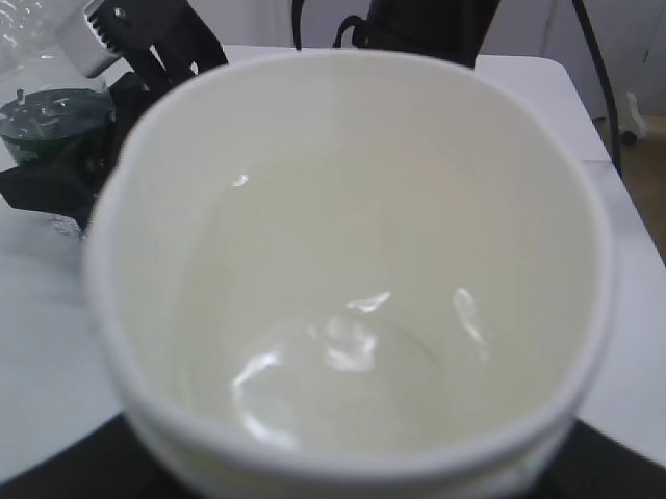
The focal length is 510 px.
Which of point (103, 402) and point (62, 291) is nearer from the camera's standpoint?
point (103, 402)

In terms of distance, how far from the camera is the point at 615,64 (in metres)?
1.371

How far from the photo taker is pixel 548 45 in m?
1.303

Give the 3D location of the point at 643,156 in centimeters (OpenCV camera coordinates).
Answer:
(91.3, -22.4, 151.9)

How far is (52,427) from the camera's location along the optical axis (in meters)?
0.224

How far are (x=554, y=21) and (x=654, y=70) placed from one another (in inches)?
14.18

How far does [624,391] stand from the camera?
0.231m

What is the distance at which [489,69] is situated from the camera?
516mm

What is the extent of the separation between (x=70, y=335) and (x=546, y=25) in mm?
1324

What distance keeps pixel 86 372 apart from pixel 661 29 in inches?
61.36

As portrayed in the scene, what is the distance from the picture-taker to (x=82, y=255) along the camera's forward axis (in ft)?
1.026

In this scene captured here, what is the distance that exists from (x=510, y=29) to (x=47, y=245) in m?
1.226

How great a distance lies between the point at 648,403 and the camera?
226 millimetres

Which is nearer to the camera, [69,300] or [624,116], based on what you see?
[69,300]

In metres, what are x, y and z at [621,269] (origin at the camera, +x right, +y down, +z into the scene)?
(0.162, 0.021, 0.290)

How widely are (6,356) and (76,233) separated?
3.79 inches

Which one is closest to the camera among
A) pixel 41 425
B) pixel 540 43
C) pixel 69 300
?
pixel 41 425

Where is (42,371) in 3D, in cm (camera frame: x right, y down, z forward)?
(-13.9, 6.6, 24.7)

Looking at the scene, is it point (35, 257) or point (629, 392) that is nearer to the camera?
point (629, 392)

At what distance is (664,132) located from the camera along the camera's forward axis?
1.506 metres

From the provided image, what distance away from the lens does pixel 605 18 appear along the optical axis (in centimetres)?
128.1

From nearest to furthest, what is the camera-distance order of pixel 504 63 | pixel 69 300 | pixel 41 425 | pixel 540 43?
pixel 41 425 < pixel 69 300 < pixel 504 63 < pixel 540 43
